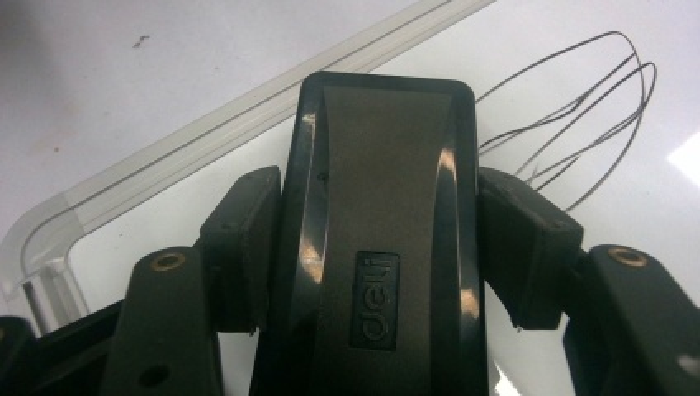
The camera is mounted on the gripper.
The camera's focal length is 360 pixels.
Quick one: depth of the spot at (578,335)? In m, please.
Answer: 0.065m
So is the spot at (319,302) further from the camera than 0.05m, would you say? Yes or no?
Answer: yes
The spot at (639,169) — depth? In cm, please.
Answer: 12.6cm
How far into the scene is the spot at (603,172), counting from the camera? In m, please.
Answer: 0.125m
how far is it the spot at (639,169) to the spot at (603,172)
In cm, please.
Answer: 1.4cm
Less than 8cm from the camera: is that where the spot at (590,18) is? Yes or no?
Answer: no
